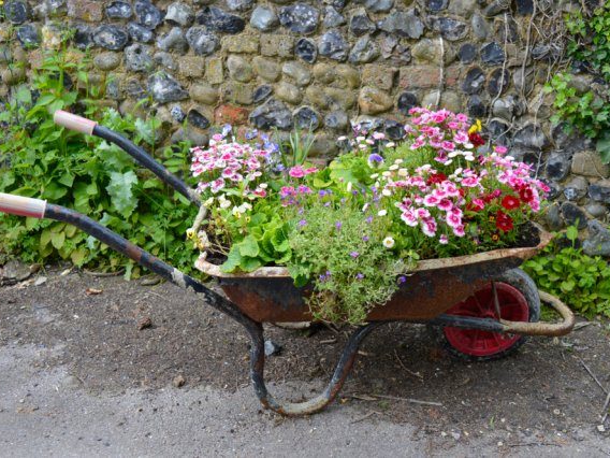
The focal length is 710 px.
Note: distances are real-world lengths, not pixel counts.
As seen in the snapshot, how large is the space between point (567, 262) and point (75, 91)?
115 inches

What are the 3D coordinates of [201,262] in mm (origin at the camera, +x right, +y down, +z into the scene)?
(-389, 127, 2686)

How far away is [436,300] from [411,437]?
22.7 inches

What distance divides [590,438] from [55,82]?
131 inches

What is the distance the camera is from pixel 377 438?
2836 millimetres

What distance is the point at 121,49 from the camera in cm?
415

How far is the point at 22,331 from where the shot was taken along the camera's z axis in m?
3.75

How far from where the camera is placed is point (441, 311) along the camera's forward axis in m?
2.75

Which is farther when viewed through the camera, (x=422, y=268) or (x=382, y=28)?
(x=382, y=28)

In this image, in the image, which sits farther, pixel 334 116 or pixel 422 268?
pixel 334 116

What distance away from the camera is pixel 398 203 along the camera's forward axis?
2.58 m

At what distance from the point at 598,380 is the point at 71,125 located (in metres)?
2.55

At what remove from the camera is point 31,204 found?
233cm

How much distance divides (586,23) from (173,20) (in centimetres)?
218

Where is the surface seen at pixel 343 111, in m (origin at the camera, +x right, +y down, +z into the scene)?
(0.21, -0.65, 3.94)

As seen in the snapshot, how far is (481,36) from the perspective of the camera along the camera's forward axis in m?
3.62

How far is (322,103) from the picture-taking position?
3.95 m

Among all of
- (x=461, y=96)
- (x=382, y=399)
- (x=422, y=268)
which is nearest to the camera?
(x=422, y=268)

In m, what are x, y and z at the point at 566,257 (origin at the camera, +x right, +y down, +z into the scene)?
(1.36, 0.15, 3.71)

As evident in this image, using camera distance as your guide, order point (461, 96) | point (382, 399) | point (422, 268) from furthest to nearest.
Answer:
point (461, 96), point (382, 399), point (422, 268)

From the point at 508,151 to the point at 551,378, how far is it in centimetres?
121

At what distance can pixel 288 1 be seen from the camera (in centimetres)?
382
